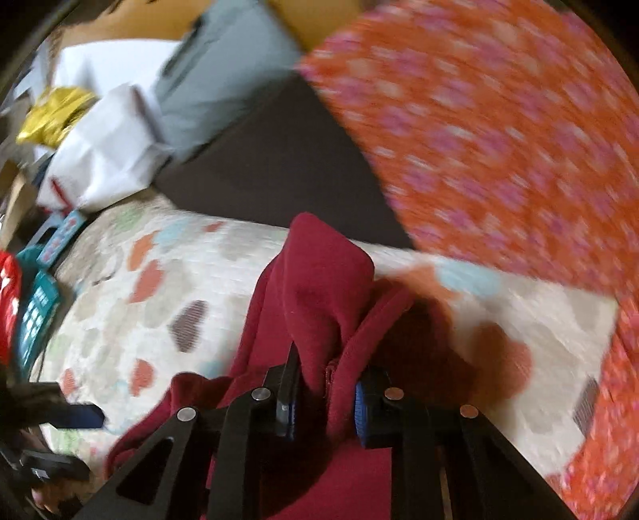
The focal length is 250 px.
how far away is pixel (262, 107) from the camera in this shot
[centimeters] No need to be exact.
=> That's 26 centimeters.
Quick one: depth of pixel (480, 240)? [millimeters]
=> I'd estimate 272 millimeters.
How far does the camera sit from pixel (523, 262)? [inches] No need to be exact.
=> Its depth is about 10 inches.
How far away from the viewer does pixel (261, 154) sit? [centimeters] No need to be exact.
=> 32 centimeters.
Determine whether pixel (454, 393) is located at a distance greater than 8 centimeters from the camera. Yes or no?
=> yes
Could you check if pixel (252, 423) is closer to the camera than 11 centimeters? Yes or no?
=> yes
